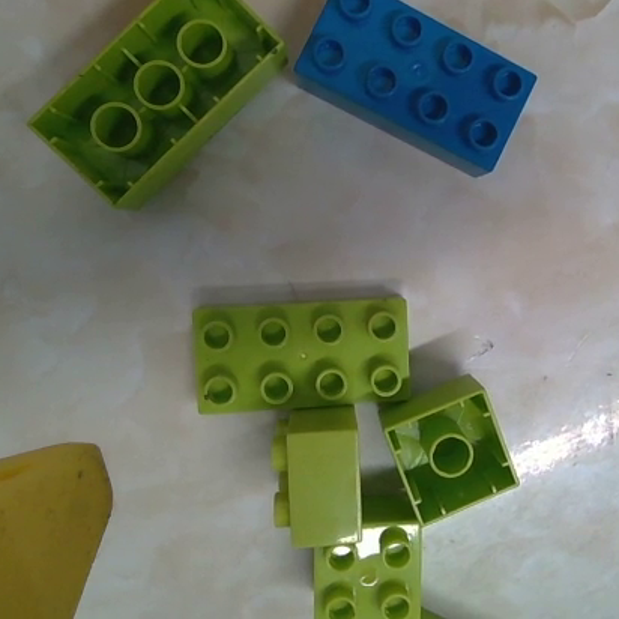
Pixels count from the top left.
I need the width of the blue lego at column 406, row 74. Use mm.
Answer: I'd say 33 millimeters.
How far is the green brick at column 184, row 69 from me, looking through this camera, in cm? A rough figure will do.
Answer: 16 centimeters from the camera.
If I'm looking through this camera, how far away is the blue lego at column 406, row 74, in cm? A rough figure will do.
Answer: Roughly 17 centimeters from the viewpoint.
